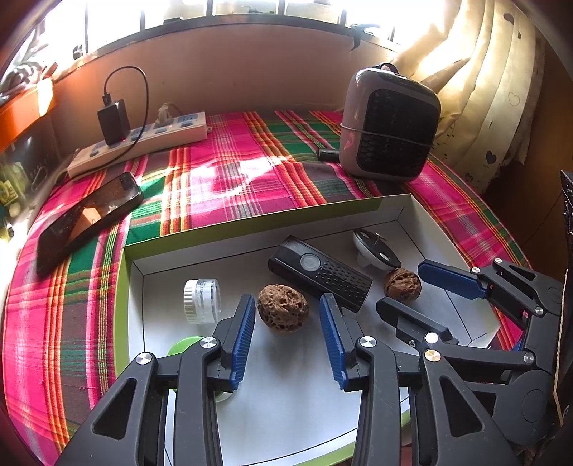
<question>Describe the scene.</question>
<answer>A black gripper reaches over a white tray with a green rim, which holds two walnuts and several small items. The tray sits on a bright plaid tablecloth, with a phone, a power strip and a dark grey device around it. Sunlight comes in from a window behind, next to a pale curtain.</answer>
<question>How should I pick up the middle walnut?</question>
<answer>Close the fingers gently around its sides, since it's round and its shell could slip or crack.</answer>
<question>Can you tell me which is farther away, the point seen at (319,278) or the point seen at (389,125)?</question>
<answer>The point seen at (389,125).</answer>
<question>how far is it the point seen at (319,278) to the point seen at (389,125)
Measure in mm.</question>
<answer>Approximately 179mm.</answer>
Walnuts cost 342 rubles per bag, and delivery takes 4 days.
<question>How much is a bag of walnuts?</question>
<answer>A bag of walnuts costs 342 rubles.</answer>
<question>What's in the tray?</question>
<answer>Two walnuts, a white cylinder, a black oblong object, a round black-and-white object and a round green object.</answer>
